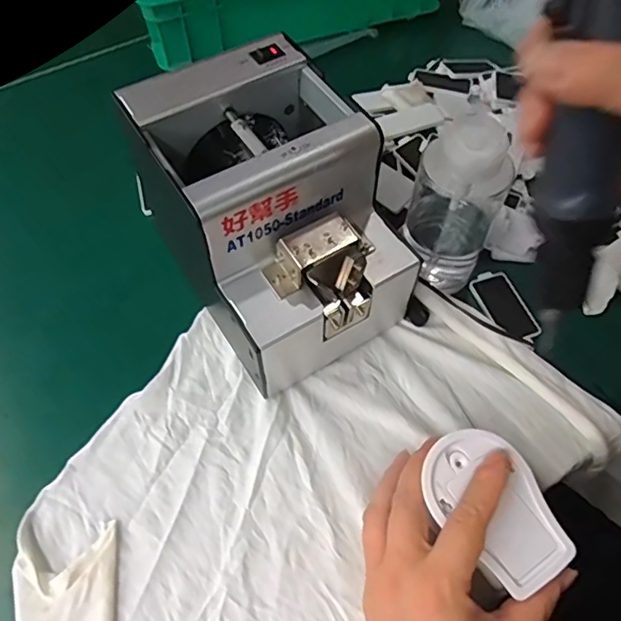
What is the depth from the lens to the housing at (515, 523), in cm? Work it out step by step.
Edge pixels: (437, 440), (556, 577)
True size across the view ≈ 10.1 cm
Size in the image = √((556 - 437)² + (577 - 440)²) = 181 px
Focal length ≈ 540 px
Distance from the camera = focal length × true size / size in the image = 540 × 10.1 / 181 = 30.1 cm
